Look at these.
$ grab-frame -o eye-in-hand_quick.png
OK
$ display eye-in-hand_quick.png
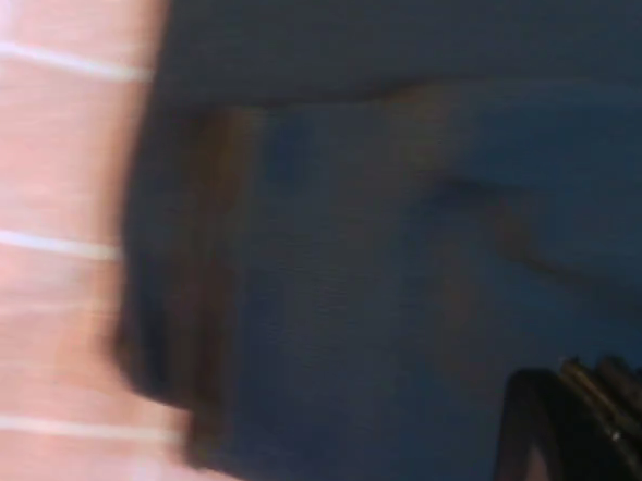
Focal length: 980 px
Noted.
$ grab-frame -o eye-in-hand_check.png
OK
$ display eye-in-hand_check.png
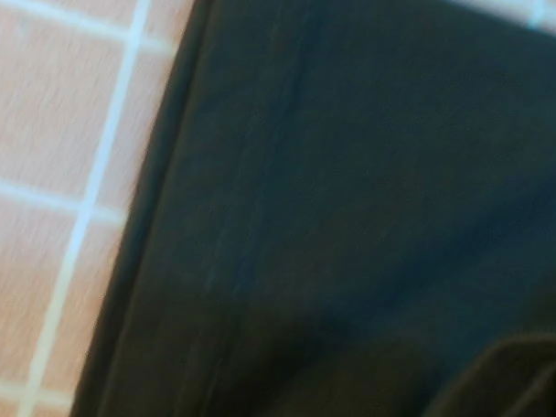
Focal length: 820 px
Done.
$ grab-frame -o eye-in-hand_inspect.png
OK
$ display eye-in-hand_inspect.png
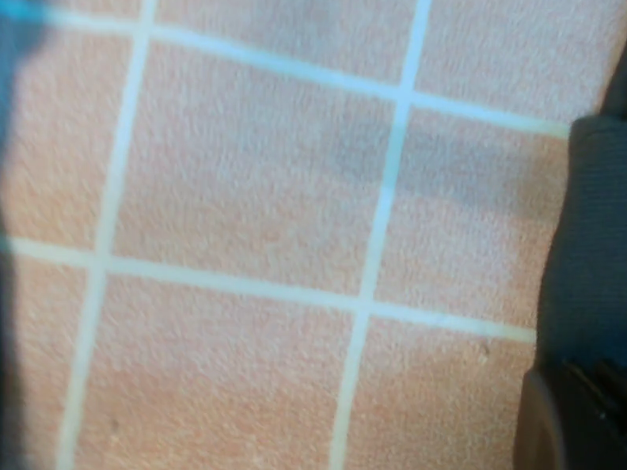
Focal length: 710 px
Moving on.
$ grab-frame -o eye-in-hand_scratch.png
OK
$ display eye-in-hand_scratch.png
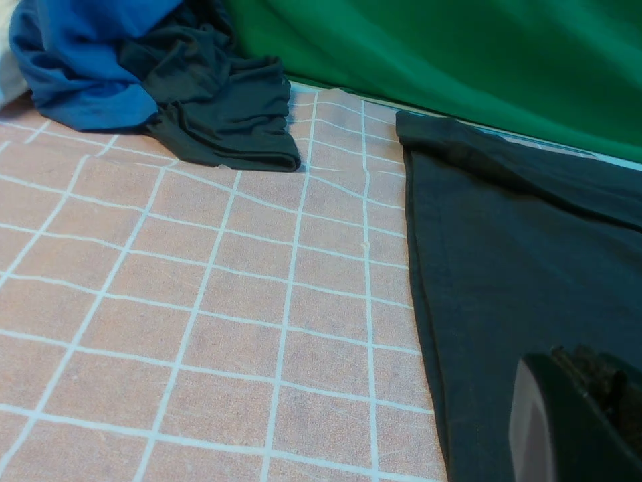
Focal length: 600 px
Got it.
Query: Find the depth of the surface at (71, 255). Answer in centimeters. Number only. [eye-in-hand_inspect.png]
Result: 12.6
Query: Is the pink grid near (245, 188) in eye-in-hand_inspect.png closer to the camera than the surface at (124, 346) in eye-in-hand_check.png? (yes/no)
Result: yes
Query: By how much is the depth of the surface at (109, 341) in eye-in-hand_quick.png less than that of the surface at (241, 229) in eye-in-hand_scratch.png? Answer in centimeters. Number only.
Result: 19.0
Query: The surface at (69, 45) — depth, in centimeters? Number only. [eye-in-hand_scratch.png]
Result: 45.7
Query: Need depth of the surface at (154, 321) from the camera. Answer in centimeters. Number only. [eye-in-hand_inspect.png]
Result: 12.7
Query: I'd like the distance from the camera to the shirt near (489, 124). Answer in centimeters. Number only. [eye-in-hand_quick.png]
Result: 24.1
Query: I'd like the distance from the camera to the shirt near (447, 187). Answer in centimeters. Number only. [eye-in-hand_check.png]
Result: 21.3
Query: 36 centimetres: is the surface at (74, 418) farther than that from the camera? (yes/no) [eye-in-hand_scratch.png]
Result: no
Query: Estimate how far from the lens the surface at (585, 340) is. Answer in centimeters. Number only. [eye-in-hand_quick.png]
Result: 25.9
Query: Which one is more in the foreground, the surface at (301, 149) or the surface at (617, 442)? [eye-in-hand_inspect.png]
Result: surface at (617, 442)
